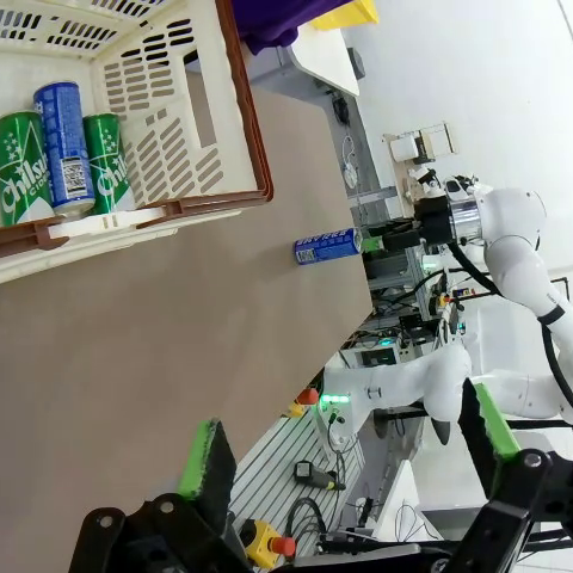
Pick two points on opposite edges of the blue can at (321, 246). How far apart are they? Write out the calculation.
Actual size: about 13.2 cm
Edges: (295, 252), (361, 239)
Apparent size = sqrt((361 - 295)^2 + (252 - 239)^2) = 67 px
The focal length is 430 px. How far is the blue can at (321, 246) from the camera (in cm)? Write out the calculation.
Distance from the camera = focal length * actual size / apparent size = 430 * 13.2 / 67 = 84.7 cm
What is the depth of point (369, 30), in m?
3.926
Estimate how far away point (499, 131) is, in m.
3.773
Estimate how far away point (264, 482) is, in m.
0.859
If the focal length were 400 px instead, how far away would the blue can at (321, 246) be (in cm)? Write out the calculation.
Distance from the camera = focal length * actual size / apparent size = 400 * 13.2 / 67 = 78.8 cm
